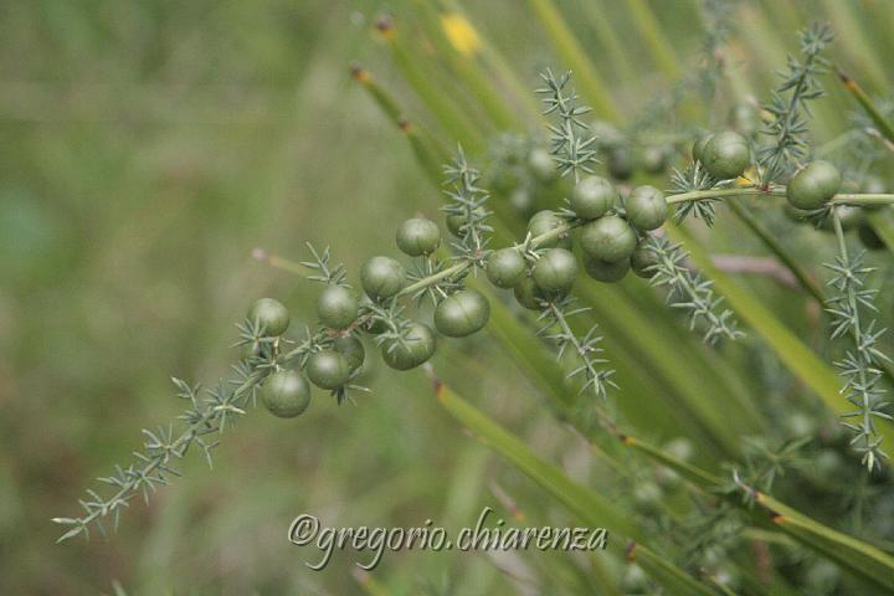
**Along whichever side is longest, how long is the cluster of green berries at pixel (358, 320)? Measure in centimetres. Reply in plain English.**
About 3.4 cm, I think.

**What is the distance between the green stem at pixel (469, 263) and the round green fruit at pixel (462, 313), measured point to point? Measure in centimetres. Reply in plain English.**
0.7 cm or so.

